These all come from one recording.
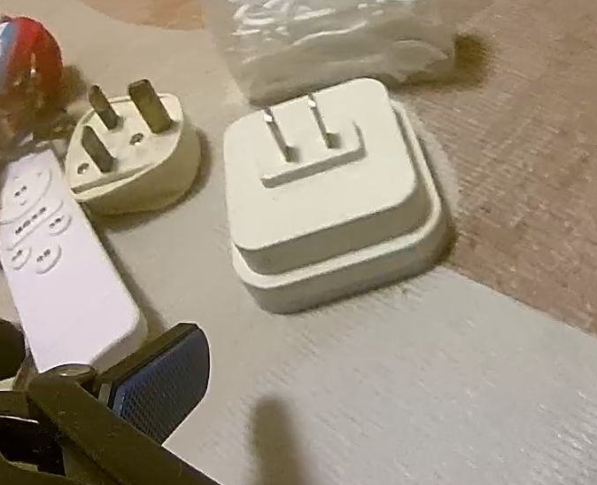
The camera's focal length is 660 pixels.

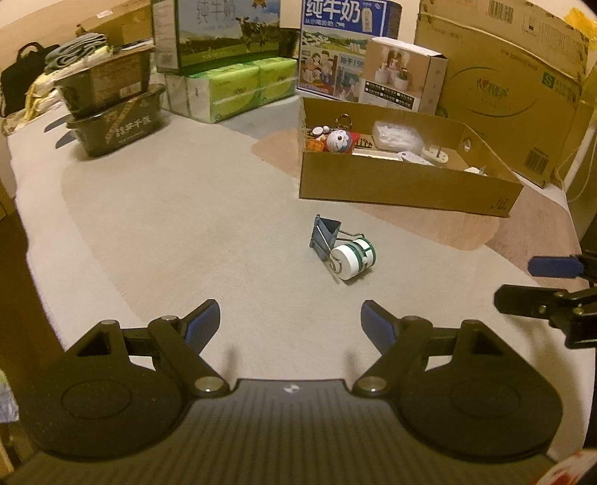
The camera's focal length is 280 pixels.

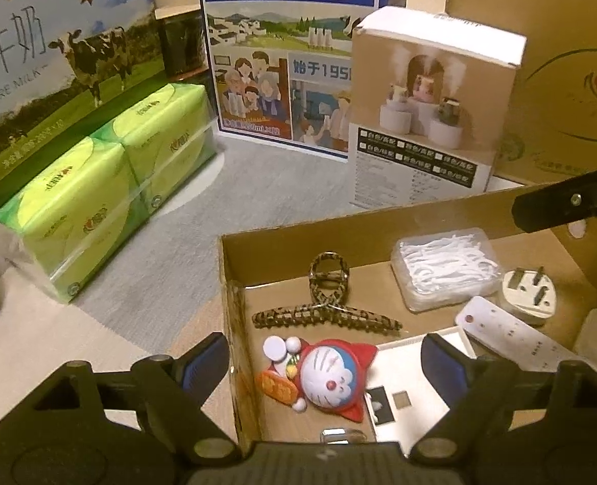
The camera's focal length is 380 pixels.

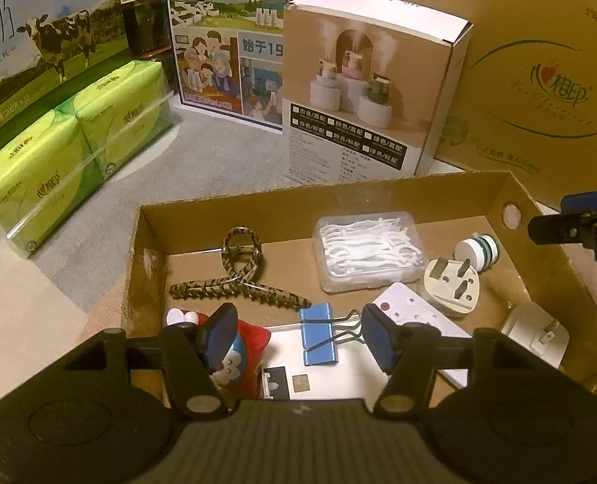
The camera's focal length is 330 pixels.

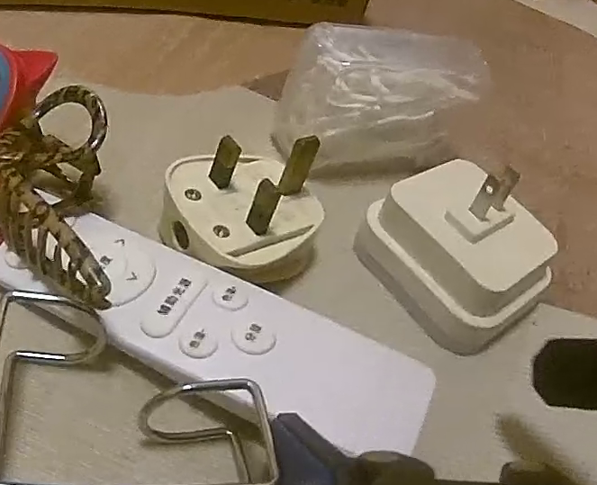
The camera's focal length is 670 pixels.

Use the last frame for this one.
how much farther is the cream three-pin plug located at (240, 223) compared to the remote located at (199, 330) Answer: 3.1 cm
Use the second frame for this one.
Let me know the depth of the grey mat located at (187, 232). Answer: 28.9 cm
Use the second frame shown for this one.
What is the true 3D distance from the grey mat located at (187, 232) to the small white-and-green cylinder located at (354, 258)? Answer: 17.8 cm
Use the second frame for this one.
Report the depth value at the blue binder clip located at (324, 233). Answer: 25.6 cm
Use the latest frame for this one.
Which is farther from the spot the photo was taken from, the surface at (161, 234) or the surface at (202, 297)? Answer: the surface at (161, 234)
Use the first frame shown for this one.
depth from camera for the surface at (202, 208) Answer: 23.6 cm
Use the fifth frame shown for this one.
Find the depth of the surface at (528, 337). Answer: 24.4 cm
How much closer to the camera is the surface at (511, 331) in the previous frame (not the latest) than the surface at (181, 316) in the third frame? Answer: 9.3 cm
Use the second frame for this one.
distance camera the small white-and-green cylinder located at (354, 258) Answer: 24.1 cm
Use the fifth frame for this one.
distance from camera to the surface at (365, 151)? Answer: 27.2 cm
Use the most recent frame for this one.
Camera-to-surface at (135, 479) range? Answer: 16.1 cm
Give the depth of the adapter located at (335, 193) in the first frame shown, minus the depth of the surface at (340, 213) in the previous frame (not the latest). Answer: -8.6 cm
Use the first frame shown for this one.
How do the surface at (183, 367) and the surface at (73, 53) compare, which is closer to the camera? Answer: the surface at (183, 367)
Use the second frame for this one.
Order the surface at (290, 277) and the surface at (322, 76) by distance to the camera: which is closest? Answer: the surface at (290, 277)
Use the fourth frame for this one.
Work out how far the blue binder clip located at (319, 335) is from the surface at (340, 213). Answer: 10.3 cm
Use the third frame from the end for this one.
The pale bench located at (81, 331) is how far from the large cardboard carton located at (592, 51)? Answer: 55.3 cm
